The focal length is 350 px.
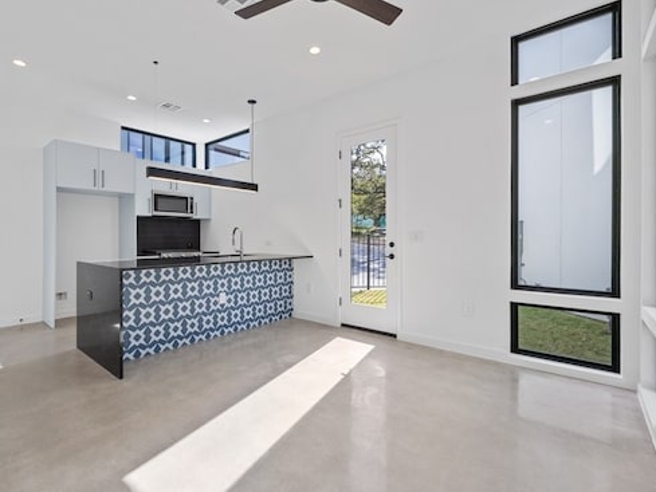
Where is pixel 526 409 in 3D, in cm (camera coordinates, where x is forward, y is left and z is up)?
(255, -131, -110)

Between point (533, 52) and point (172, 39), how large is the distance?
3329 millimetres

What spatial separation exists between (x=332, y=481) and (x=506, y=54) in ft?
12.3

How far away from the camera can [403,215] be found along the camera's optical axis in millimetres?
4061

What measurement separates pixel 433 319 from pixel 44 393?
352cm

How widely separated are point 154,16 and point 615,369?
15.4 ft

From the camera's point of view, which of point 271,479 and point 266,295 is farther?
point 266,295

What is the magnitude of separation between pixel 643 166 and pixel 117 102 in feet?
18.2

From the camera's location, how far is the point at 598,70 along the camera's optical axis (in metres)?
3.04

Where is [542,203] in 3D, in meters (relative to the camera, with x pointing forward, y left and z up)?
(3.42, -1.91, 0.39)

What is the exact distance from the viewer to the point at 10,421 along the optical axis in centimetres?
198

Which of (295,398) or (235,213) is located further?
(235,213)

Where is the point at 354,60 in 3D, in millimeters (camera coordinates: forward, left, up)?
(3744, -258, 1959)

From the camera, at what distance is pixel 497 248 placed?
3.53 metres

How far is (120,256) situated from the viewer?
203 inches

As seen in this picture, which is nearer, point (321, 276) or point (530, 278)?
point (530, 278)

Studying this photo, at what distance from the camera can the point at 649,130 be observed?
2.79 meters

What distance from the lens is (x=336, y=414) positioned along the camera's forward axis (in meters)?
2.32

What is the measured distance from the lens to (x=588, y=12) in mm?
3134

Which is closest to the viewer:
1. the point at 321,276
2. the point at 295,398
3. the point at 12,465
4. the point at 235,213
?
the point at 12,465

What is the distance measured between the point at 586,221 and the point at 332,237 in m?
2.58

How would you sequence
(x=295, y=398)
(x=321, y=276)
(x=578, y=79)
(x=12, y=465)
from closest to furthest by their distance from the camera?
(x=12, y=465) → (x=295, y=398) → (x=578, y=79) → (x=321, y=276)

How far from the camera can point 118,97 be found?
428cm
